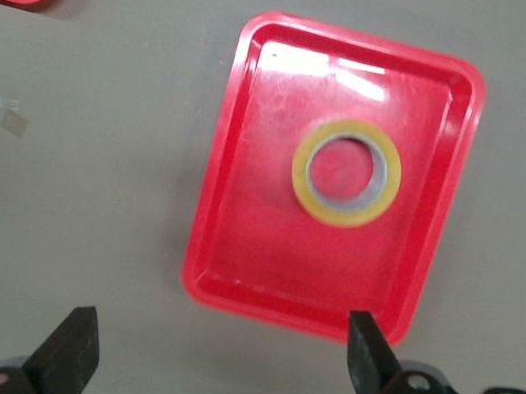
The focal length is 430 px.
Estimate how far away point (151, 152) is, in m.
0.499
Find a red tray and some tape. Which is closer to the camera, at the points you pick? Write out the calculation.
Red tray: at (264, 259), depth ≈ 50.7 cm
Tape: at (354, 212), depth ≈ 44.9 cm
Compare the depths: 44.9 < 50.7
Closer: tape
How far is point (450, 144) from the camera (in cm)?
46.2
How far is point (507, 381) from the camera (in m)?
0.511
